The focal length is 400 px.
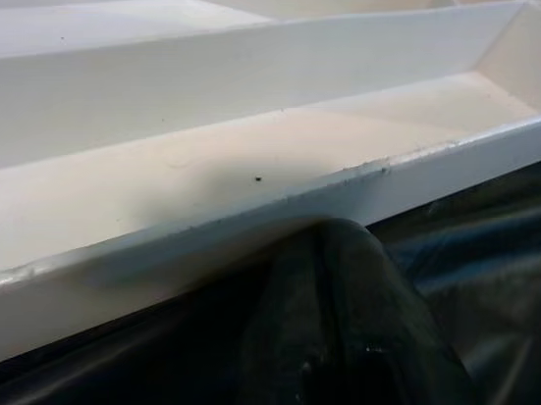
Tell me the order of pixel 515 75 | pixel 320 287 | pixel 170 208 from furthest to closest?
1. pixel 515 75
2. pixel 170 208
3. pixel 320 287

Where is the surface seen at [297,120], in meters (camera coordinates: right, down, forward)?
(0.010, -0.030, 0.145)

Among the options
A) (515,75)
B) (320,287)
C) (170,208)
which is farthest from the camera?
(515,75)

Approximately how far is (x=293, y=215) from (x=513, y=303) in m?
0.080

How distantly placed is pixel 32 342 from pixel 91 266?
3.0 centimetres

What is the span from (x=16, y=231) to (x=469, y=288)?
0.121 m

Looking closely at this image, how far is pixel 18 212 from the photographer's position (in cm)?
10.4

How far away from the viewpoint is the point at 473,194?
0.129 metres

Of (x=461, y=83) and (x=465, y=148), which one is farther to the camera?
(x=461, y=83)

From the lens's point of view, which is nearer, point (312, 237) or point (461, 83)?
point (312, 237)

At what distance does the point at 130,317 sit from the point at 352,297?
0.166ft

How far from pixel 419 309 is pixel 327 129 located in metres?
0.095

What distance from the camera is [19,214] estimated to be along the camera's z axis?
104mm

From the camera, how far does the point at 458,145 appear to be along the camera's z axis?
0.087 meters

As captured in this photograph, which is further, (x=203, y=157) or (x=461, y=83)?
(x=461, y=83)

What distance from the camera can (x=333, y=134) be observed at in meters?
0.144

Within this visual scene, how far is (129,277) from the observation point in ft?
0.234

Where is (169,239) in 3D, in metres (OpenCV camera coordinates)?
(-0.016, 0.006, 0.066)

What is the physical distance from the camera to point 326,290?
0.217ft

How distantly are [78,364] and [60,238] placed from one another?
3.4 cm

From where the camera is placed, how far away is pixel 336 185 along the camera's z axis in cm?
7.9

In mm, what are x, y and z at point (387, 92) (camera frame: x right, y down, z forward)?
(50, -47, 169)

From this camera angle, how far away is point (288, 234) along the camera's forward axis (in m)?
0.086
